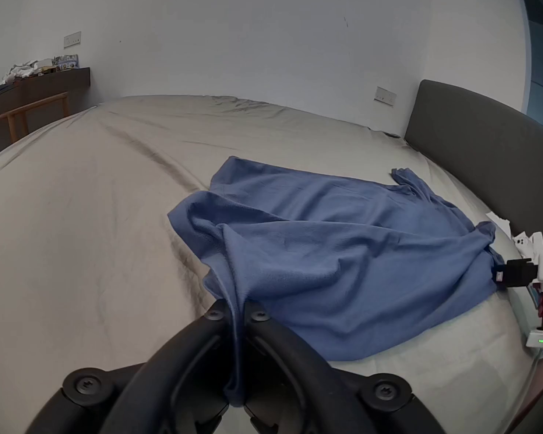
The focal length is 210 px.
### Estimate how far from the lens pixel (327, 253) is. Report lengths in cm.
20.8cm

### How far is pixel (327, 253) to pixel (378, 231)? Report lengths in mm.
89mm

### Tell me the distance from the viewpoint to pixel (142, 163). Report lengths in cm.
31.7cm

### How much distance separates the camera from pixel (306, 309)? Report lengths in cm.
15.1cm

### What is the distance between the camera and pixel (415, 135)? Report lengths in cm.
118.2cm

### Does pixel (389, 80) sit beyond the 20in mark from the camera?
yes

